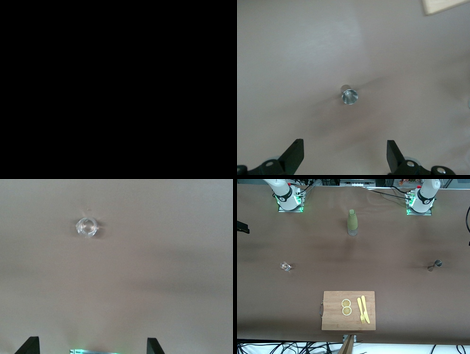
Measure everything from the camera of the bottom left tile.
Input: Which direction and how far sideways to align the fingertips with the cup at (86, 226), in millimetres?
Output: To line the gripper up with the cup at (86, 226), it needs to move 44 mm left.
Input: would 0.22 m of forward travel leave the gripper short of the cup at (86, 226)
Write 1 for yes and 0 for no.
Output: 1
